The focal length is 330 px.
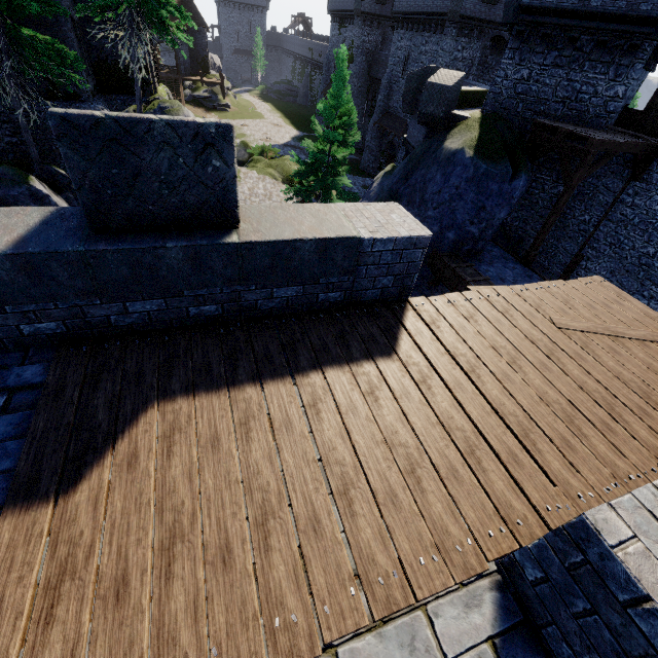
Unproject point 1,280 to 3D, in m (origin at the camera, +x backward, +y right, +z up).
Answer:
(-2.83, -2.81, 0.42)

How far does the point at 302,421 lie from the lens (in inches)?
120

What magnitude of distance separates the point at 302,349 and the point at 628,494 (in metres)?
2.81

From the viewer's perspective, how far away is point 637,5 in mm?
10914

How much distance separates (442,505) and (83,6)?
2190 cm

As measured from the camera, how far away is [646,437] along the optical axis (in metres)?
3.38

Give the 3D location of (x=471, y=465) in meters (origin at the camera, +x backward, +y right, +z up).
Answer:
(-2.92, 1.26, -1.21)

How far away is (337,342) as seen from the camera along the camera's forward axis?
3.87 m

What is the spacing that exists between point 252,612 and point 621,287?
18329 millimetres

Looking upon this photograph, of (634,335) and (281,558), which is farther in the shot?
(634,335)

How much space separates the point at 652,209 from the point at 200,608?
60.8 ft

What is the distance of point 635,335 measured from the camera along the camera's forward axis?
4.67m

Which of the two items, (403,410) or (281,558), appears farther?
(403,410)

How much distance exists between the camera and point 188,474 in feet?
8.42

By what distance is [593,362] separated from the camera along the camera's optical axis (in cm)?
416

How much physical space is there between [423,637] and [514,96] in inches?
742

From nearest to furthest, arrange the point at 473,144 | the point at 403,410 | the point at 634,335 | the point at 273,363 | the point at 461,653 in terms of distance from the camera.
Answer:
the point at 461,653 → the point at 403,410 → the point at 273,363 → the point at 634,335 → the point at 473,144

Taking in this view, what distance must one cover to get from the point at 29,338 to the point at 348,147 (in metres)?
22.2

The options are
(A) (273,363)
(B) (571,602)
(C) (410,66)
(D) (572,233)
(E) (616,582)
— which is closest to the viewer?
(E) (616,582)

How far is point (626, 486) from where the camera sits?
2.94 meters

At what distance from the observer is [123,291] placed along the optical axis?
3.25 meters

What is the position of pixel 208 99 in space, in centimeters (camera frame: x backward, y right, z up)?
(-4959, -1821, 3464)

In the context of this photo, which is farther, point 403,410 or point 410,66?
point 410,66
